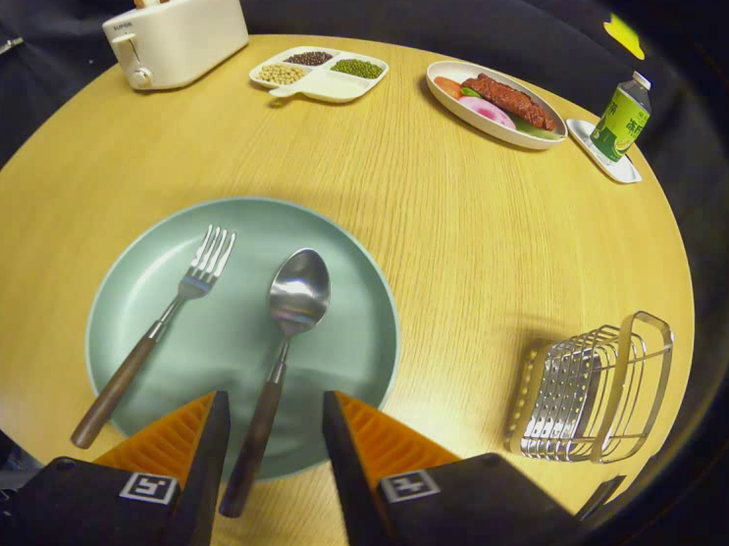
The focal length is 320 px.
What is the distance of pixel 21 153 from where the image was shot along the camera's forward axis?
25.8cm

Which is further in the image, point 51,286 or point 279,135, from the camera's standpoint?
point 279,135

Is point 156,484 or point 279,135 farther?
point 279,135

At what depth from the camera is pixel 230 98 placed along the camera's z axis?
323 mm

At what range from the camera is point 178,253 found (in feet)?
0.696

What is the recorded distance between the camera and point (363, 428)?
11.4 centimetres

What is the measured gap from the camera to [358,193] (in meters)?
0.268

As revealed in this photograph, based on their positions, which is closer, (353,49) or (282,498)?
(282,498)

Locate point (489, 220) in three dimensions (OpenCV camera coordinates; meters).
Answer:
(0.113, -0.052, 0.269)

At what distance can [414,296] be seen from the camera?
229 millimetres

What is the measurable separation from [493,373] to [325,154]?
258 millimetres

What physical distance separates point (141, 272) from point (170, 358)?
3.10 inches

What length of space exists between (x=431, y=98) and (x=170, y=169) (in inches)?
13.14

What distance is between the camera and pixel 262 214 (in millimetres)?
228

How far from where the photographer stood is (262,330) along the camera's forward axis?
203 mm

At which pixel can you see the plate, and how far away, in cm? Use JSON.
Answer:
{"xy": [153, 261], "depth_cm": 20.2}

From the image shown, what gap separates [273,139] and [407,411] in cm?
30.0

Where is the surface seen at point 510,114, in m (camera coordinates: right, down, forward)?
(0.209, -0.229, 0.341)
